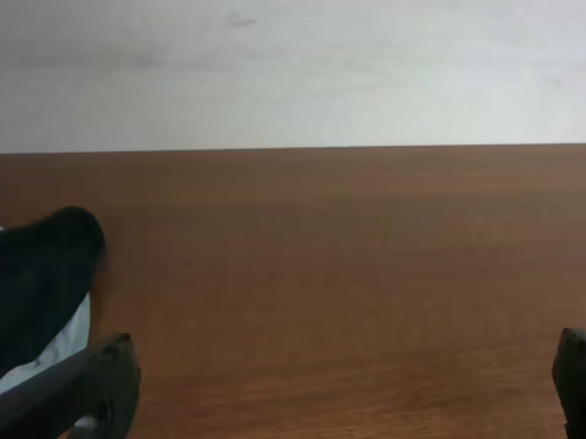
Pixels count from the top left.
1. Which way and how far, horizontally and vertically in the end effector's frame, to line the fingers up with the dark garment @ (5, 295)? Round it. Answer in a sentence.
It's 9 inches to the left and 5 inches down in the gripper's frame.
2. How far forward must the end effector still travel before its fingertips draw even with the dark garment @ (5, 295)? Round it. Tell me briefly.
The dark garment @ (5, 295): 7 inches.
